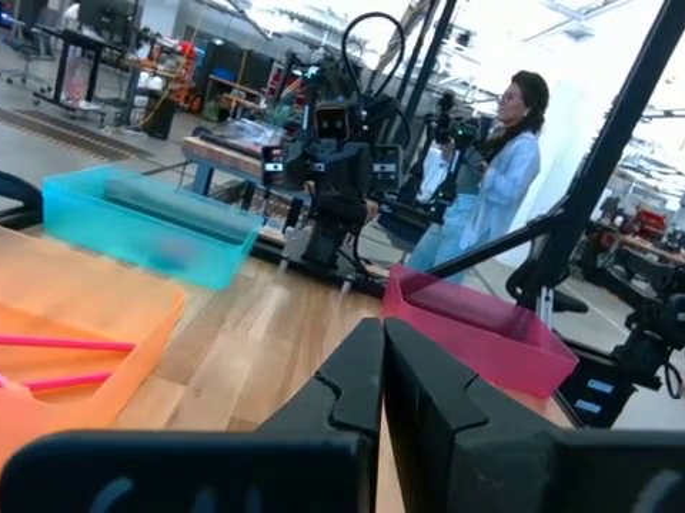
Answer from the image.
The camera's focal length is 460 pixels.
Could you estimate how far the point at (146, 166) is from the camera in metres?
Estimated at 3.96 meters.

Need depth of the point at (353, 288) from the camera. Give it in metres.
0.79 meters from the camera.

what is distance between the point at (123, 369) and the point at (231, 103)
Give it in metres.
Approximately 4.28 meters.

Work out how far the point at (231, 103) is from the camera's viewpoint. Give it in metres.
Its depth is about 4.22 meters.

